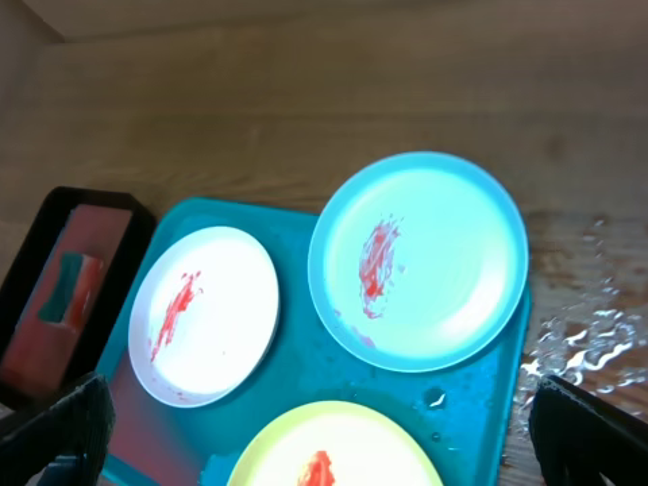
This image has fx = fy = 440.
To line up with the gripper, the turquoise tray at pixel (176, 446) must be moved to the right in this image.
Which way the light blue plate at pixel (419, 249) moves to reach the turquoise tray at pixel (176, 446), left or right in the image: left.
The light blue plate at pixel (419, 249) is the target; the vertical direction the turquoise tray at pixel (176, 446) needs to travel in the image is up.
